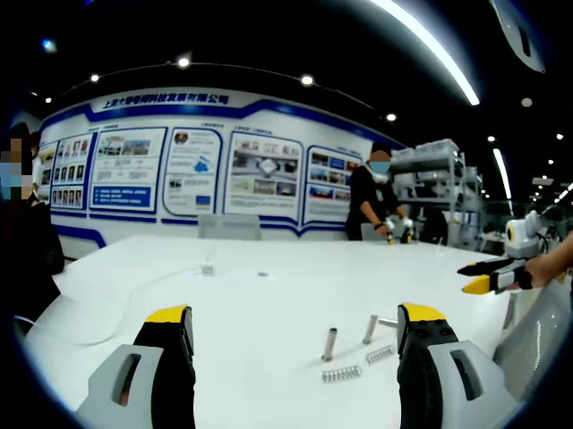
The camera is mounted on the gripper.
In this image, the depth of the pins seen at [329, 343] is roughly 0.22 m.
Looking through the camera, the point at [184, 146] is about 1.88 m away.
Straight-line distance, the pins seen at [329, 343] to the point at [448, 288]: 0.52 m.
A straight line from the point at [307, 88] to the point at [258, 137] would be 1.14 m long.
